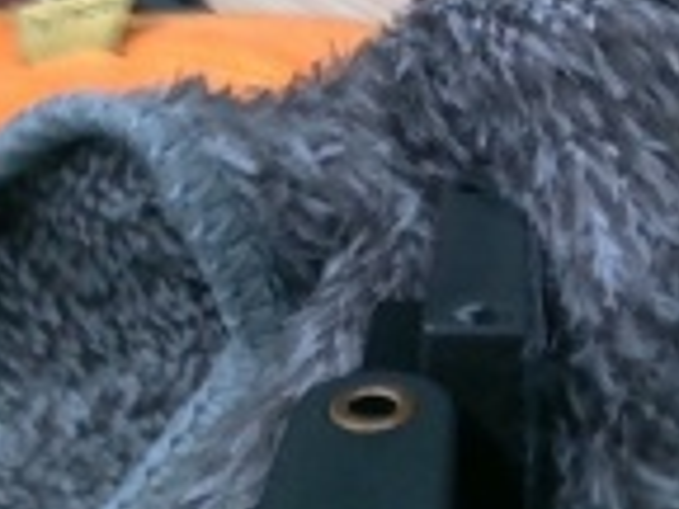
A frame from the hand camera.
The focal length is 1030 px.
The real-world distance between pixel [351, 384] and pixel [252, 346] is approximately 2.6 centimeters.
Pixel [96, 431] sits 11.0 centimeters from the camera.
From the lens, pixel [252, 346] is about 9.6 centimeters away.
